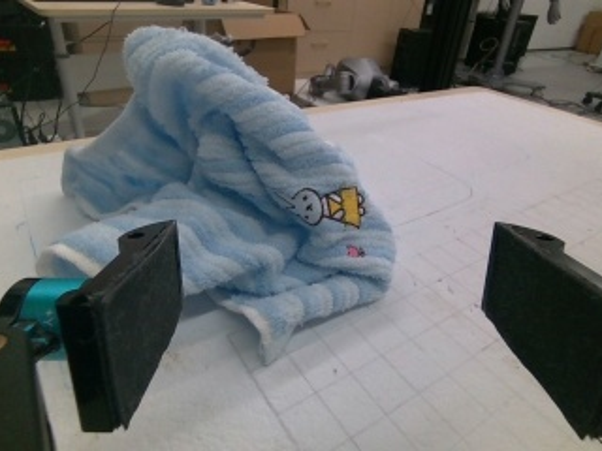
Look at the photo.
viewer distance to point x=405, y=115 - 20.8 inches.
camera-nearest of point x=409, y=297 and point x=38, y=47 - Point x=409, y=297.
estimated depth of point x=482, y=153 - 17.1 inches.
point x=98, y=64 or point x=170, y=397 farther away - Point x=98, y=64.
